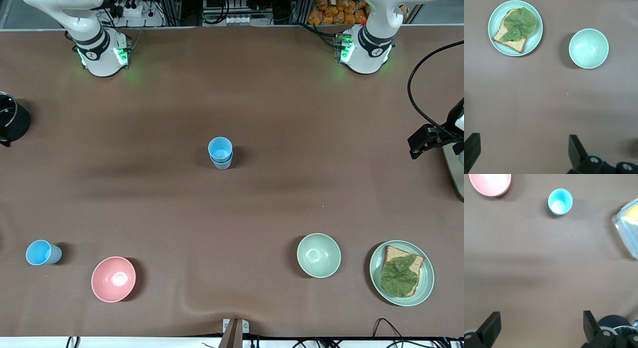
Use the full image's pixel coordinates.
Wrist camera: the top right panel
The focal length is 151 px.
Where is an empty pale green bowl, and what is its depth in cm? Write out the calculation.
Location: (589, 49)
Edge pixels: (568, 48), (608, 48)
Span in pixels = 608 - 568 = 40 px
True span ~ 13.6 cm
Distance from the camera = focal length * true span / span in pixels = 151 * 13.6 / 40 = 51.3 cm
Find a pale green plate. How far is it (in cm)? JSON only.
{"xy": [495, 18], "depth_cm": 55.2}
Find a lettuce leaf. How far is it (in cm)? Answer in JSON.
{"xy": [519, 22], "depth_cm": 53.4}
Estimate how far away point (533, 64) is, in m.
0.572
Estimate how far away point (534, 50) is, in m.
0.568
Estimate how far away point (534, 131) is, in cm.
59.1
